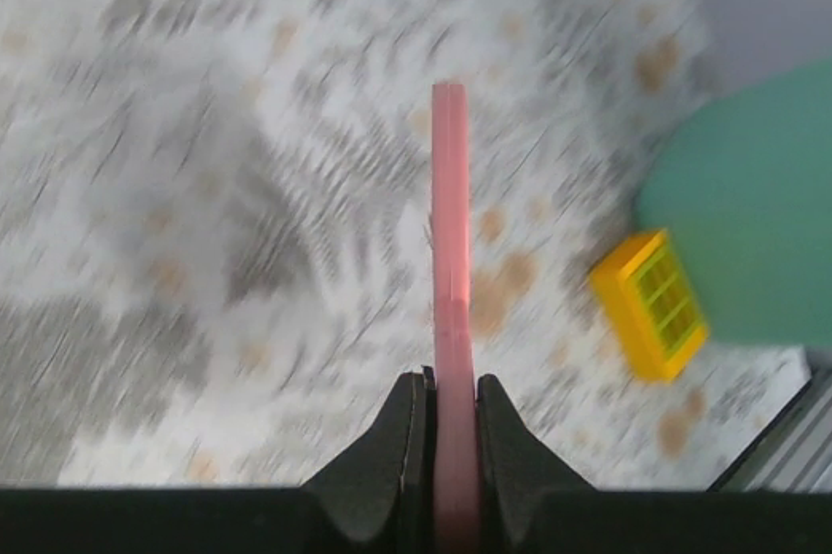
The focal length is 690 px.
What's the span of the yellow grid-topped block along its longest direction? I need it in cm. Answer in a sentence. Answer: It measures roughly 10.4 cm.
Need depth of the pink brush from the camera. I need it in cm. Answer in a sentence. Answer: The pink brush sits about 18.1 cm away.
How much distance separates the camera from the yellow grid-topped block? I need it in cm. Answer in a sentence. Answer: It's about 49.7 cm away.
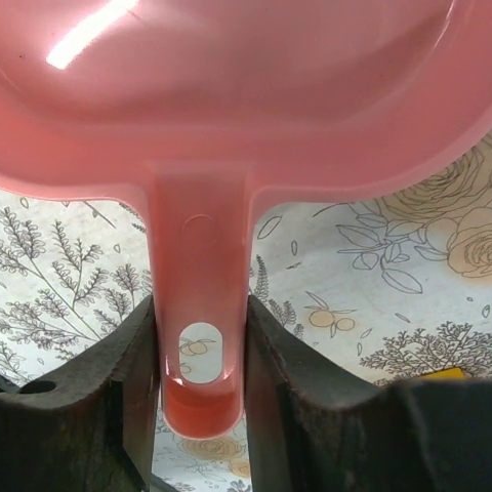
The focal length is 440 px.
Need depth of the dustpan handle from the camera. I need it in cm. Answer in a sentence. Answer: The dustpan handle sits about 10.9 cm away.
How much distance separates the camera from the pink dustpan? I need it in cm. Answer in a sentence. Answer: It's about 12.5 cm away.
